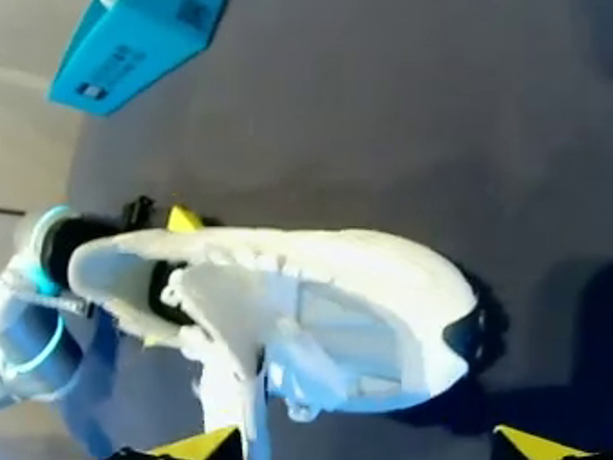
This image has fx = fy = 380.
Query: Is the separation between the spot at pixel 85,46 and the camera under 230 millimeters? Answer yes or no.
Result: No.
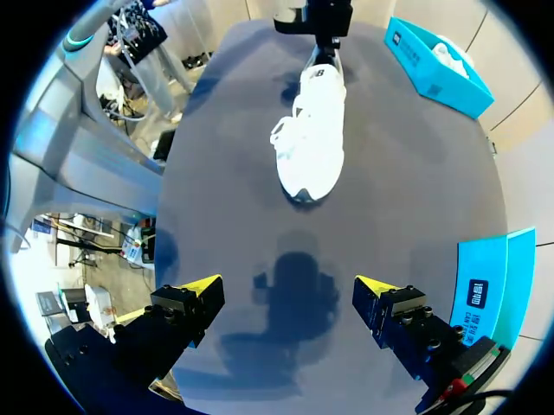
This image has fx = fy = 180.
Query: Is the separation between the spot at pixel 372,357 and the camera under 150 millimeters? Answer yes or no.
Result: No.
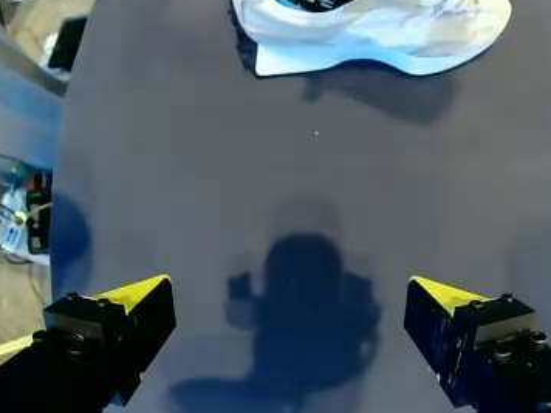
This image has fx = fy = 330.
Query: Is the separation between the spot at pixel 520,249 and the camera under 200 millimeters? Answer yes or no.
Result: No.
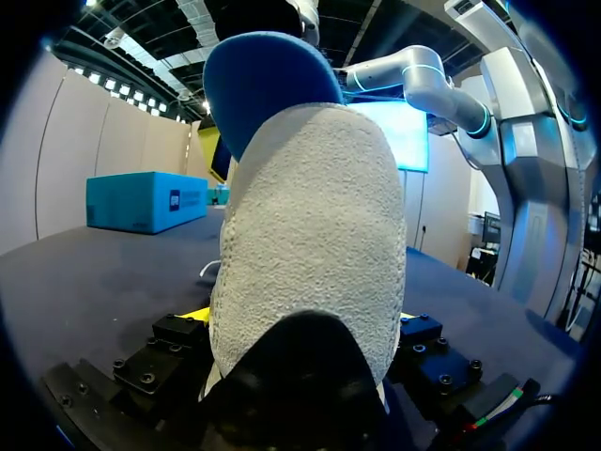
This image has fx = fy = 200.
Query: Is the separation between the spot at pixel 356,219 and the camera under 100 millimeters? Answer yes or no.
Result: Yes.
